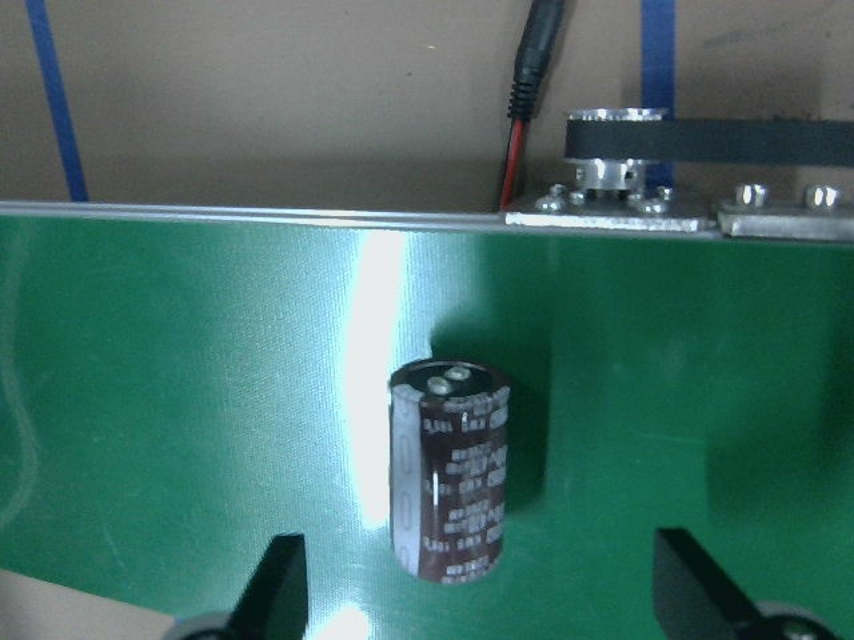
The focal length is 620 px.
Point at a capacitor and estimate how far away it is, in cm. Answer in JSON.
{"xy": [449, 403], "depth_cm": 14.1}
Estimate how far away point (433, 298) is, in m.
0.164
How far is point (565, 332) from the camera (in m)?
0.155
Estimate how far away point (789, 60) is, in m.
0.183
